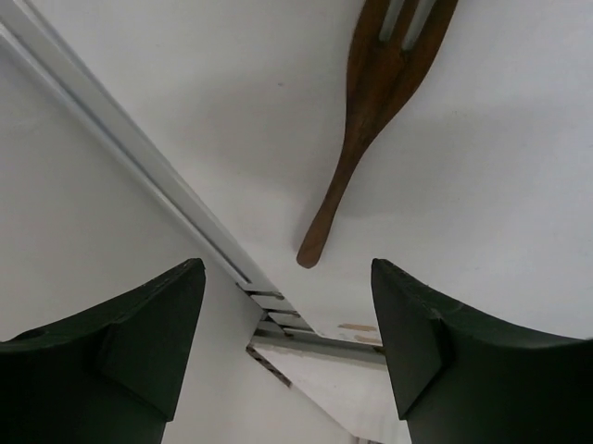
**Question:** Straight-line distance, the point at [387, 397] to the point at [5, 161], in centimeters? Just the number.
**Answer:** 35.5

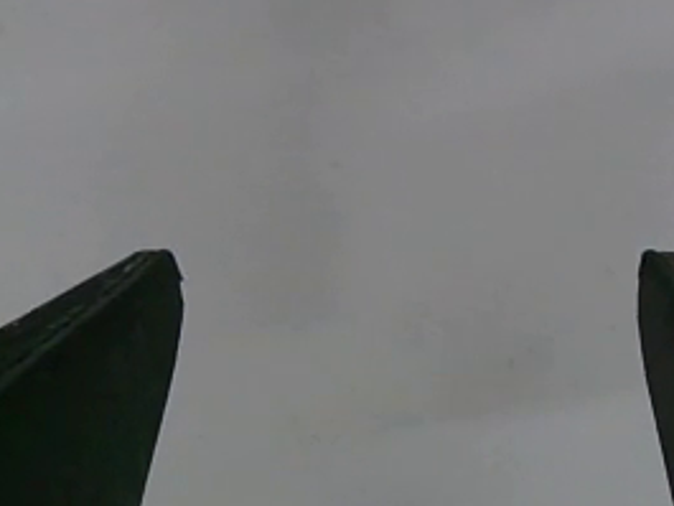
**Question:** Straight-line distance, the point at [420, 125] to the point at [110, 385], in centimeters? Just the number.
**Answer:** 13.3

